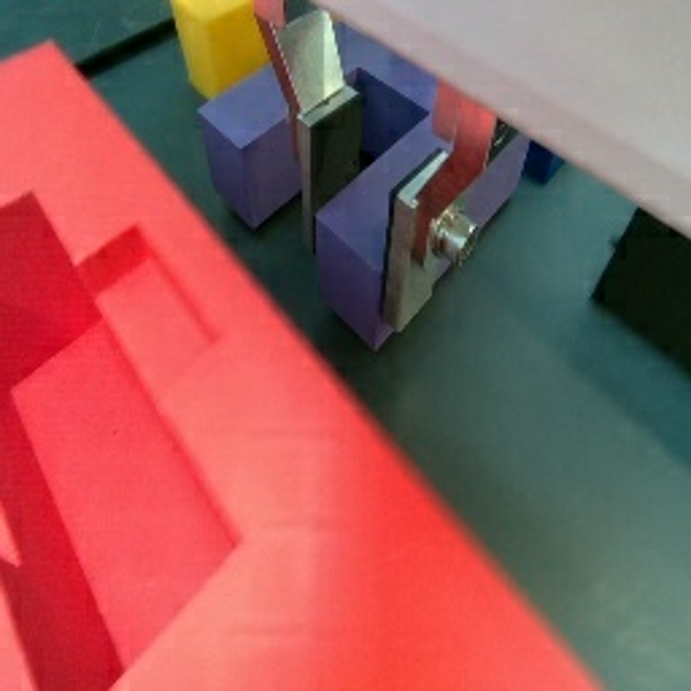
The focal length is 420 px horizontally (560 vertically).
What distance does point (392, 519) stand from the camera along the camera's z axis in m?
0.08

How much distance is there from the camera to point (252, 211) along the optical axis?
0.19 m

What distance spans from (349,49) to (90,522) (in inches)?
7.43

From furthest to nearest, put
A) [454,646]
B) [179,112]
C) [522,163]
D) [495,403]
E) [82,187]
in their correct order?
[179,112]
[522,163]
[495,403]
[82,187]
[454,646]

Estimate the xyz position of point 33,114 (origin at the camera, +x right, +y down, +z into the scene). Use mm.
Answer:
(-100, -58, 138)

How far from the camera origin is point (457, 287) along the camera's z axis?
174 millimetres

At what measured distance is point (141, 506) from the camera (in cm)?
12.5

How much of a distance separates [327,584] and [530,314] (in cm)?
13.0

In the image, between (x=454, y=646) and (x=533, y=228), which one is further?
(x=533, y=228)

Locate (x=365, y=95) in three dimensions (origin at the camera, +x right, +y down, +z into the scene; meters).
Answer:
(0.014, -0.094, 0.207)

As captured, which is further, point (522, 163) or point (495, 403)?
point (522, 163)

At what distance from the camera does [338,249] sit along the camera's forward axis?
0.15 metres

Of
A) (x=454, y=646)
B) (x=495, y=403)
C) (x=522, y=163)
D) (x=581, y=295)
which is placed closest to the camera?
(x=454, y=646)

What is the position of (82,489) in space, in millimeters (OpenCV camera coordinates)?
(-78, 32, 128)

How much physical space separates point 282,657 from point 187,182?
18.3 cm

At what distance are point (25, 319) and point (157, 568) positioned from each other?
77 mm

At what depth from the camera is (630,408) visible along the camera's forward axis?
148mm

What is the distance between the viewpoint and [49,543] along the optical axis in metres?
0.10

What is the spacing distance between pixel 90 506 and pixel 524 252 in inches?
7.05

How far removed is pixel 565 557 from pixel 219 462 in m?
0.10

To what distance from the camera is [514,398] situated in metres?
0.15

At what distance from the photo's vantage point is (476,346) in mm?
161

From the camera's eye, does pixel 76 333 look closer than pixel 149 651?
No
